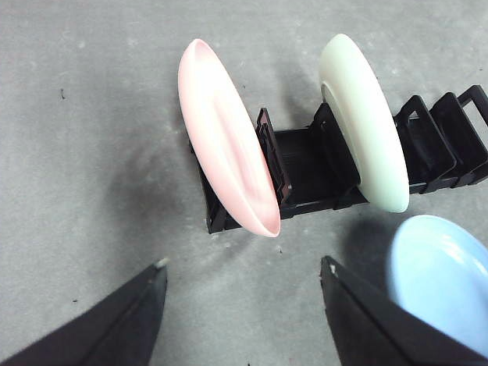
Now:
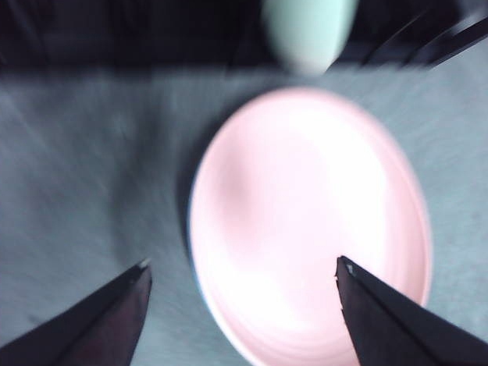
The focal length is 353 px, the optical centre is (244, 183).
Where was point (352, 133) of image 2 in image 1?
[424, 236]
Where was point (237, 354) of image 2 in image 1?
out of view
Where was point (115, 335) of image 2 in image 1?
on the gripper
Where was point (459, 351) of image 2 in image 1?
on the gripper
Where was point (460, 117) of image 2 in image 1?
out of view
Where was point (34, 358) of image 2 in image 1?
on the gripper
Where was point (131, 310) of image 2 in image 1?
on the gripper
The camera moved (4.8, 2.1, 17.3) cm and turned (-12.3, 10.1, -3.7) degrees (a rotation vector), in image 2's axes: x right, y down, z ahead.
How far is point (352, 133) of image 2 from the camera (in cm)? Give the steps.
Same point in image 1: (424, 236)
Lens distortion: small
With the camera's turn undone = (424, 236) rotated by (12.3, -10.1, 3.7) degrees = (349, 167)
Disparity in y = 167 - 133 = 34 px
Pixels from centre = 167 - 183 = -16 px
Depth = (focal length * move down - pixels from centre * move ahead) / disparity = (353 * 2.1 - (-16) * 17.3) / 34 = (741.3 - (-276.8)) / 34 = 1018.1 / 34 = 29.9 cm
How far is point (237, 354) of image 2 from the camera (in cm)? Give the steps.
Same point in image 1: out of view, so can't triangulate
Estimated depth: about 24.3 cm
